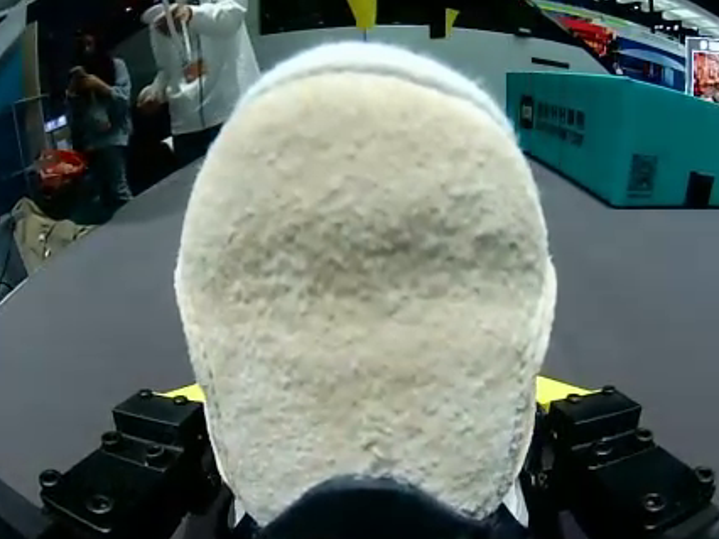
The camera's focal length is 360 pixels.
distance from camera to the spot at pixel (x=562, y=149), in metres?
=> 0.401 m
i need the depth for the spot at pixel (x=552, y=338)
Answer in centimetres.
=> 16.1 cm
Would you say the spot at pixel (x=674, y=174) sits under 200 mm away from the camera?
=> no
